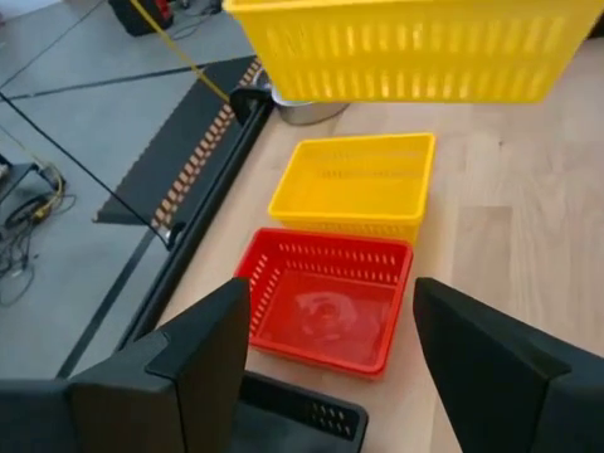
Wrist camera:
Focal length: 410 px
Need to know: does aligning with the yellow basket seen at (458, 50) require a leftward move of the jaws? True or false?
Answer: False.
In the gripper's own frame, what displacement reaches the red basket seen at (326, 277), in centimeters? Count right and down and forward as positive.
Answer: 2.0, 12.6, 26.7
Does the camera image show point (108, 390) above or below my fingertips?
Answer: Below.
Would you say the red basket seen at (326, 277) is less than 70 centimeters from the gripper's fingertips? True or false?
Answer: True.
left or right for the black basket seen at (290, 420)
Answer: left
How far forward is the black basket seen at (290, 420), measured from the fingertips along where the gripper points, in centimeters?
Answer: 16.0
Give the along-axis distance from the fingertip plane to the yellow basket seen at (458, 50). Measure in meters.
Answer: 0.086
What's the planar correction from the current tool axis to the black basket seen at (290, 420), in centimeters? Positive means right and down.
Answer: -1.5, 20.1
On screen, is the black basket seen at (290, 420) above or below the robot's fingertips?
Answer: Below.
